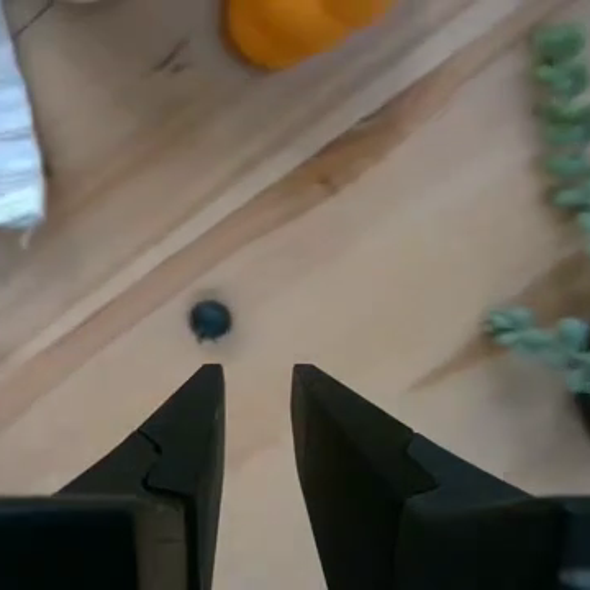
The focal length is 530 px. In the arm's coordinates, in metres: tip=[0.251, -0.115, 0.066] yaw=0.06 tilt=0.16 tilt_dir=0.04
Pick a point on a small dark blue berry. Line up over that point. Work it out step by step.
Small dark blue berry: pixel (208, 313)
Spot straight below the gripper: (210, 274)
Gap right in the image ≈ -0.001 m
Gap up in the image ≈ -0.012 m
Image right, in the arm's axes = (cos(yaw), sin(yaw)) = (cos(0.06), sin(0.06)) = (0.998, 0.060)
Image up, in the arm's axes = (-sin(yaw), cos(yaw)) = (-0.060, 0.998)
Move = gap right × image right + gap up × image up = -0.001 × (0.998, 0.060) + (-0.012) × (-0.060, 0.998) = (0.000, -0.012) m
Target = tip + move = (0.251, -0.115) + (0.000, -0.012) = (0.251, -0.127) m
Distance to move = √(0.000² + (-0.012)²) = 0.012 m
Already lined up (within 0.02 m)? 0.012 < 0.02, so yes
